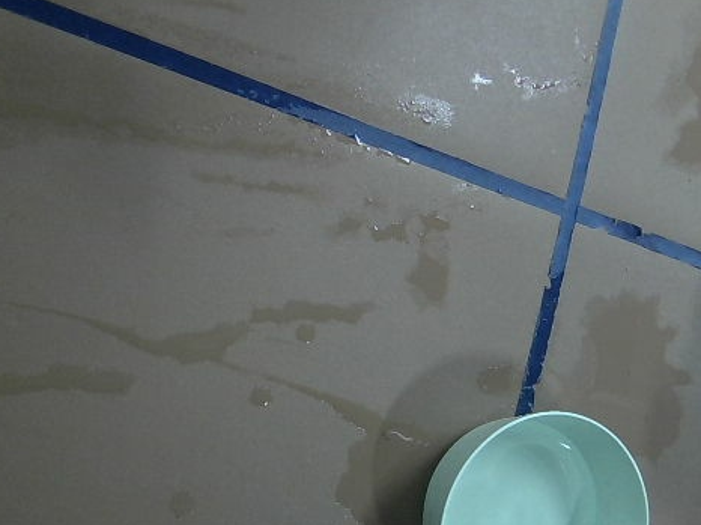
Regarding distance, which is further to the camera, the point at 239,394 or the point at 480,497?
the point at 480,497

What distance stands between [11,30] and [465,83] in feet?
0.721

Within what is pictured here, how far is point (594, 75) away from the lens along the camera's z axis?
0.407m

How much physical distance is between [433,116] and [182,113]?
129 mm

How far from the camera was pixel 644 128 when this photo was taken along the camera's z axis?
1.367ft

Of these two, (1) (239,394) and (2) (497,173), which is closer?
(1) (239,394)

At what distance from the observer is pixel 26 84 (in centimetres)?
31.1

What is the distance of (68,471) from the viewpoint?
1.007ft

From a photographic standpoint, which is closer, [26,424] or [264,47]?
[26,424]

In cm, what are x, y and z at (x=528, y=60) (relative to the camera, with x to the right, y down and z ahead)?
(9.9, -11.2, 39.3)

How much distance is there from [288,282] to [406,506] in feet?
0.431

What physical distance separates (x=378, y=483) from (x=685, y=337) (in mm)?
211

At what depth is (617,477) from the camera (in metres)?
0.360

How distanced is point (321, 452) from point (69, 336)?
0.129 meters

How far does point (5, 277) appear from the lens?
30.4cm

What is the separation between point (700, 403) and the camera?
0.420m

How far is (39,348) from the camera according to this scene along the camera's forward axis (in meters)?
0.306

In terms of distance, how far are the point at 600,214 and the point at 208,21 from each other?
9.37 inches

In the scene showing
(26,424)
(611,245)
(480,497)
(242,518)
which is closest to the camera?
(26,424)

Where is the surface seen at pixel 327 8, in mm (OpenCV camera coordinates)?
(-12, -127, 357)

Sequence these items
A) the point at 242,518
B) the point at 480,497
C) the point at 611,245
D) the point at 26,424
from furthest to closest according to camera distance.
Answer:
the point at 611,245, the point at 480,497, the point at 242,518, the point at 26,424

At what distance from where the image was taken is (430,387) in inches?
14.33

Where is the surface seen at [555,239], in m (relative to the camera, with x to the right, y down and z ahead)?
(0.116, -0.013, 0.393)
